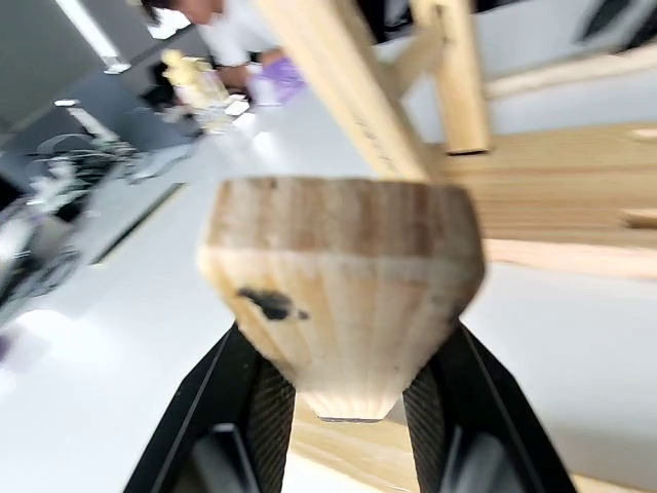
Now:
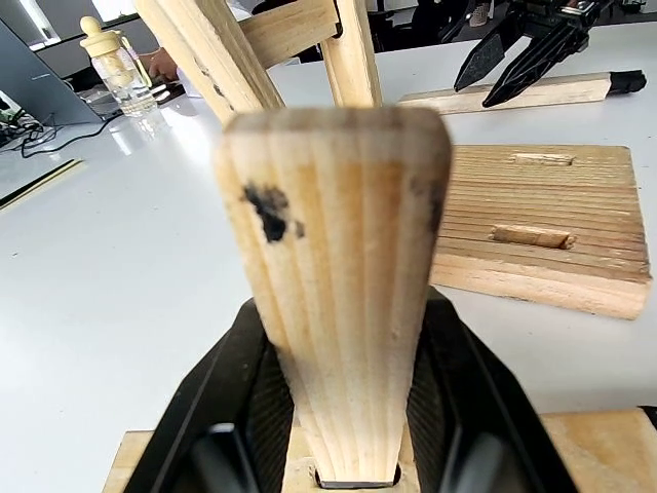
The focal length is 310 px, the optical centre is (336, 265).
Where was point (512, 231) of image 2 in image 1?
[628, 216]
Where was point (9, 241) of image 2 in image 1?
[157, 262]
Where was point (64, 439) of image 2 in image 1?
hidden
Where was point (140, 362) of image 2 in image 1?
hidden
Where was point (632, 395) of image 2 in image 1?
out of view
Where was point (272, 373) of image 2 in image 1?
on the gripper
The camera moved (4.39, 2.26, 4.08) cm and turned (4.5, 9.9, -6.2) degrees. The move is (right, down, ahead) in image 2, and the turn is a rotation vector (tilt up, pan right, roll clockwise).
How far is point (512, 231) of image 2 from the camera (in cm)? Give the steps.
Same point in image 1: (628, 216)
Lens distortion: small
Without the rotation = (628, 216) rotated by (-4.5, -9.9, 6.2) degrees = (541, 270)
Disparity in y = 270 - 231 = 39 px
Pixels from centre = 270 - 265 = 5 px
Depth = (focal length * move down - pixels from centre * move ahead) / disparity = (310 * 2.26 - 5 * 4.08) / 39 = (700.6 - 20.4) / 39 = 680.2 / 39 = 17.4 cm
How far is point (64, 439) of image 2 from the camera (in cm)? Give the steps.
Same point in image 1: hidden, so can't triangulate
Depth by eye ≈ 15.8 cm
